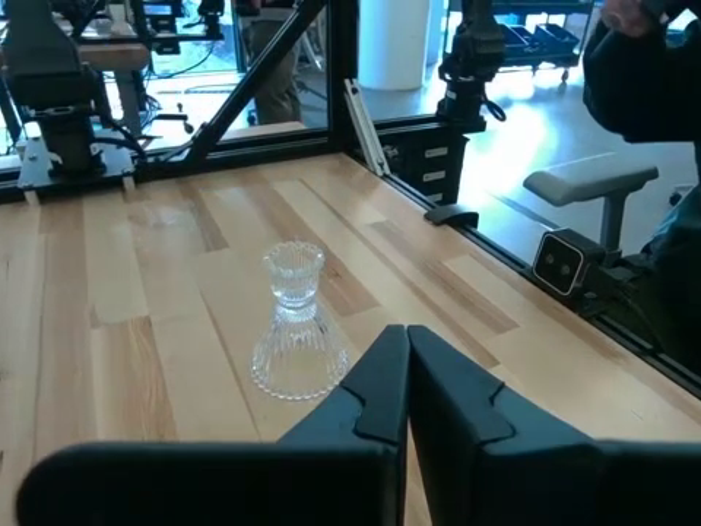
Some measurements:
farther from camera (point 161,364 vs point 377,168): Point 377,168.
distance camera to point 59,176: 596 millimeters.
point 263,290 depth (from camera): 432 millimeters.
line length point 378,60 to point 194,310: 4119 millimeters.
